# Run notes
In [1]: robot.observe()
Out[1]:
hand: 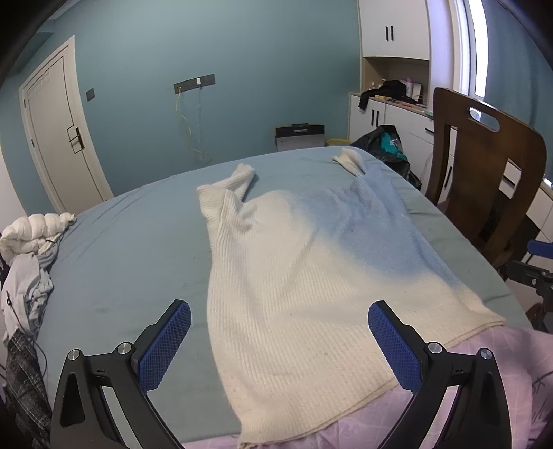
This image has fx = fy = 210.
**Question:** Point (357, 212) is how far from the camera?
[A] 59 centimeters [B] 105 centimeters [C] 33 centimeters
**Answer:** [A] 59 centimeters

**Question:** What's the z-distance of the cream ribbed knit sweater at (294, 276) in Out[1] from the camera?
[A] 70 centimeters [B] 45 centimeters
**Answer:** [B] 45 centimeters

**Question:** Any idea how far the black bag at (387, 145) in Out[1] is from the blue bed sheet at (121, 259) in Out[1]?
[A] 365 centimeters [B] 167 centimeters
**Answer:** [B] 167 centimeters

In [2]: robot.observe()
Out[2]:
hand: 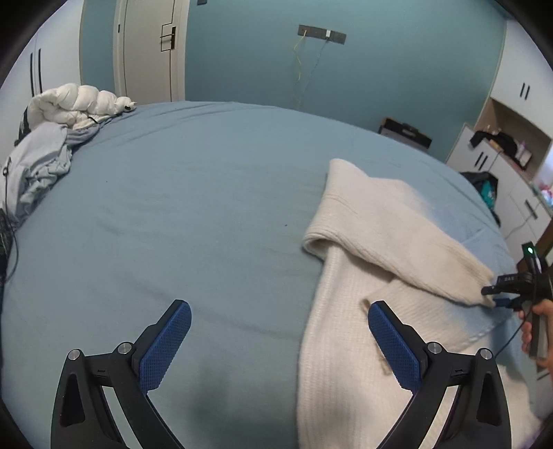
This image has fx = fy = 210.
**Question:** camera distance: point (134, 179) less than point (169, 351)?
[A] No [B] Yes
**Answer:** [A] No

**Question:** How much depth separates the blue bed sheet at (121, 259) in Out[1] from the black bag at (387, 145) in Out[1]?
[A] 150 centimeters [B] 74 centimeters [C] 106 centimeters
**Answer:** [B] 74 centimeters

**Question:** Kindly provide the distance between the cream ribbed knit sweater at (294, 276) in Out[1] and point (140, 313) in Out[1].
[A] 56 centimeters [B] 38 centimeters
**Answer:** [B] 38 centimeters

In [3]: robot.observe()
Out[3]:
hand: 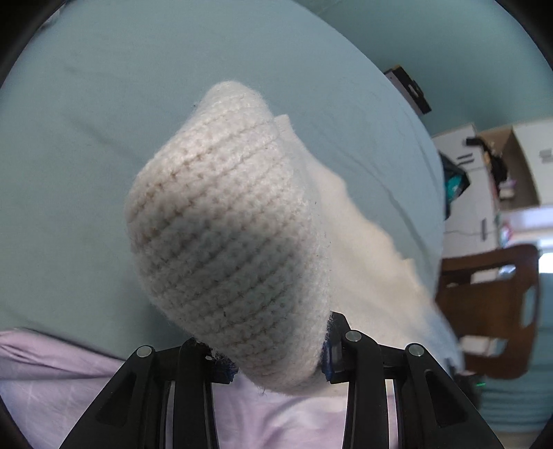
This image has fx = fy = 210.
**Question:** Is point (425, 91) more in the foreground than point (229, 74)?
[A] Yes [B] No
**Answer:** [B] No

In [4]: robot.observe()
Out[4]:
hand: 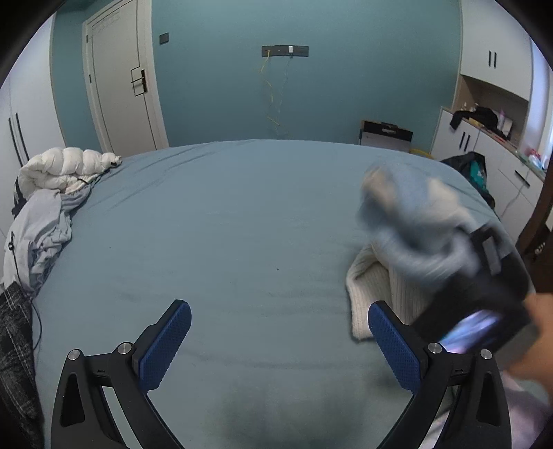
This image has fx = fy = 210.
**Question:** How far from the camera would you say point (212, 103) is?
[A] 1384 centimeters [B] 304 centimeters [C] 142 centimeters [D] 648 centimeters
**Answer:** [C] 142 centimeters

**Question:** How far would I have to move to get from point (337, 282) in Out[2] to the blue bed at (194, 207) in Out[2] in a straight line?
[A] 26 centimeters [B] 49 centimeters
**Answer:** [A] 26 centimeters

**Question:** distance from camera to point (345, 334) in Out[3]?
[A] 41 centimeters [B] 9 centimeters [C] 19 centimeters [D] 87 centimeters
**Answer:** [B] 9 centimeters

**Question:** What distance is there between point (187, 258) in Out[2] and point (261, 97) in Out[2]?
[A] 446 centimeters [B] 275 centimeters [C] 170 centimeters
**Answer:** [C] 170 centimeters

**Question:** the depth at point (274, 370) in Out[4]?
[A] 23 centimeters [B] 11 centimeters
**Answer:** [A] 23 centimeters

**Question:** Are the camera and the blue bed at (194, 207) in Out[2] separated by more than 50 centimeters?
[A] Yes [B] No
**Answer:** [B] No

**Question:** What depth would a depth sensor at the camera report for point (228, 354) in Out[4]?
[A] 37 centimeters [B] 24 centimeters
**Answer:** [B] 24 centimeters

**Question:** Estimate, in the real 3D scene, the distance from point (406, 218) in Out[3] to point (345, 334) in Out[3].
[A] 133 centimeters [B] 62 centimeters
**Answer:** [B] 62 centimeters

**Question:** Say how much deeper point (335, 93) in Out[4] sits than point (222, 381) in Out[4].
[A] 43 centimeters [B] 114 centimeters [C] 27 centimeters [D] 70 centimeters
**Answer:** [B] 114 centimeters

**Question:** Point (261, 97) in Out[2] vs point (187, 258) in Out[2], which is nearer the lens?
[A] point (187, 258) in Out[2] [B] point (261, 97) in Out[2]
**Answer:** [A] point (187, 258) in Out[2]

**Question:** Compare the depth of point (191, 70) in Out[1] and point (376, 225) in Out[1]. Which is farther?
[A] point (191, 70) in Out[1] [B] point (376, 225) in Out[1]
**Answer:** [A] point (191, 70) in Out[1]

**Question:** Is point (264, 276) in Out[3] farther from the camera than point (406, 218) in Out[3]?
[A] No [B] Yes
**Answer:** [A] No

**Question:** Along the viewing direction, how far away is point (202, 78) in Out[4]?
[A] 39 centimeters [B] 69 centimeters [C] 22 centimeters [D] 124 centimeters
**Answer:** [D] 124 centimeters

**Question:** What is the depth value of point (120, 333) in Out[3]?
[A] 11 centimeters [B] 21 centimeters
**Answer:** [B] 21 centimeters

